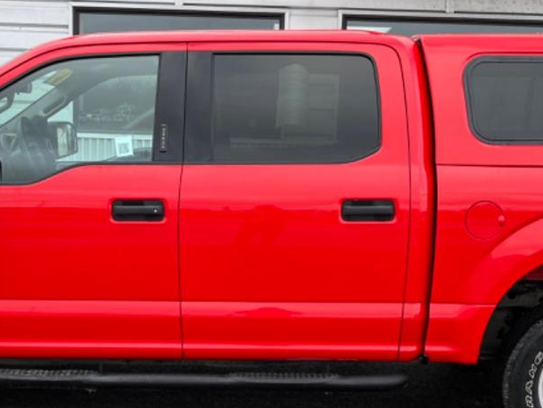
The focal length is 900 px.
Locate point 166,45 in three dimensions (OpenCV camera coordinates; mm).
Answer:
(-509, -758, 4386)

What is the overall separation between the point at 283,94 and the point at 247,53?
26 cm

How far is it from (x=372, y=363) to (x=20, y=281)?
1.75 meters

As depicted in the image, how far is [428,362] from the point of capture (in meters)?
4.33

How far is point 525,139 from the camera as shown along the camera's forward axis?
4252mm

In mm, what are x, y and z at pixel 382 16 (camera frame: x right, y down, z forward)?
(1053, -1763, 8736)

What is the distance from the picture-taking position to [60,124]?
4.29 metres

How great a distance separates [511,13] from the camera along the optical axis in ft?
28.5

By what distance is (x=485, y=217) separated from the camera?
13.6 feet

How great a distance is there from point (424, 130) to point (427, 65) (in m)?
0.33

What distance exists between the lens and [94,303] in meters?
4.22

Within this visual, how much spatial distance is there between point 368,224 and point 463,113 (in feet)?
2.28

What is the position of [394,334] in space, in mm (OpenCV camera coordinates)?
(581, 618, 4224)

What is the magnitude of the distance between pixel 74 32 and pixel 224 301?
206 inches

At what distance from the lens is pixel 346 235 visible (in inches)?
163

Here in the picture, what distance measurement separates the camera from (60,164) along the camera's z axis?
423 centimetres

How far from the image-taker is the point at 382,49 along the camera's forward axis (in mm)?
4375

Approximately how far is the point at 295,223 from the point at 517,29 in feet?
17.6
